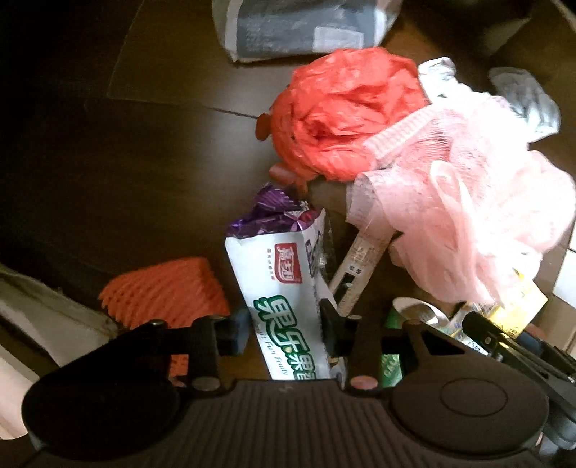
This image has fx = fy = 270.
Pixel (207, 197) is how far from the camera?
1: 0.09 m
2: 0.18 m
2
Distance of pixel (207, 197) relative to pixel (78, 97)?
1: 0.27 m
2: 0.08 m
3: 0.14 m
3
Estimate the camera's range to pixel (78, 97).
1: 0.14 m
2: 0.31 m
1
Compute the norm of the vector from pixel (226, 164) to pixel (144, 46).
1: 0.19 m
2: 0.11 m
2
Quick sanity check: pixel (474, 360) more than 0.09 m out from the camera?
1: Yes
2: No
2
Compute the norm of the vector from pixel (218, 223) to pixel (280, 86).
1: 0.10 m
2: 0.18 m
1
